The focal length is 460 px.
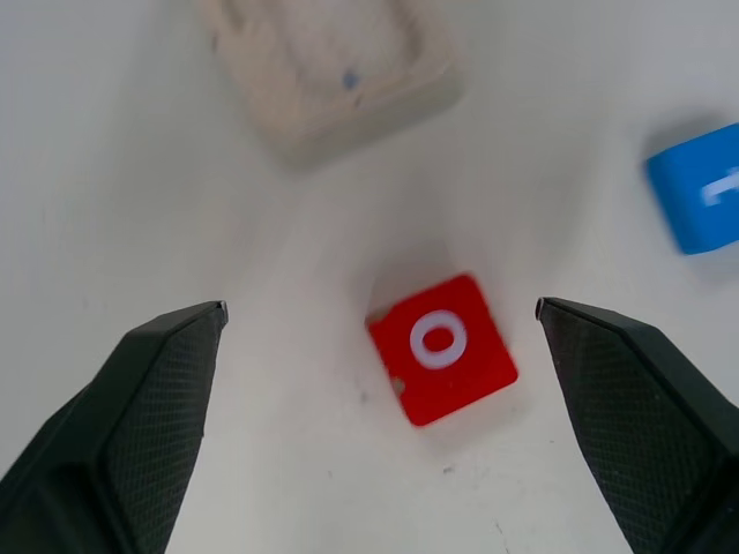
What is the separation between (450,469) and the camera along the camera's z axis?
0.132 m

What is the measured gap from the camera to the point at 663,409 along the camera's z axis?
6.4cm

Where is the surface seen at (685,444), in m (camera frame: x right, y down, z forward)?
(0.043, 0.023, 0.060)

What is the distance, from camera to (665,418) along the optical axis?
0.208 feet

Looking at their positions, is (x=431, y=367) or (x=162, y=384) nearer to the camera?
(x=162, y=384)

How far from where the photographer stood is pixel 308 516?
0.130 meters

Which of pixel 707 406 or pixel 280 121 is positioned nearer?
pixel 707 406

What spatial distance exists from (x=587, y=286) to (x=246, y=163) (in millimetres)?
109

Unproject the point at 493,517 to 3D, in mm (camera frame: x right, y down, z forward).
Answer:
(38, 70, 132)

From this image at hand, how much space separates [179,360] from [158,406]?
0.010m

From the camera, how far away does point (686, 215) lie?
12.9 cm

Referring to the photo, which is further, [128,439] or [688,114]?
[688,114]

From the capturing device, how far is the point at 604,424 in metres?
0.078

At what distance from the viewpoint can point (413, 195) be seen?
137 mm

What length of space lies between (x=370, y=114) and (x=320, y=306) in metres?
0.059

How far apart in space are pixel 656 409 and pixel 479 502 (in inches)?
3.23

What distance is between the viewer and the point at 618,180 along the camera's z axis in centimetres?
14.0

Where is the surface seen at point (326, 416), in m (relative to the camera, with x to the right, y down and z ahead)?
(-0.011, 0.041, 0.132)

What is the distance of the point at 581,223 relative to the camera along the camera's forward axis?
139 mm

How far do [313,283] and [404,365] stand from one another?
0.036m

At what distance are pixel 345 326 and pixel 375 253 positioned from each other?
0.023 meters
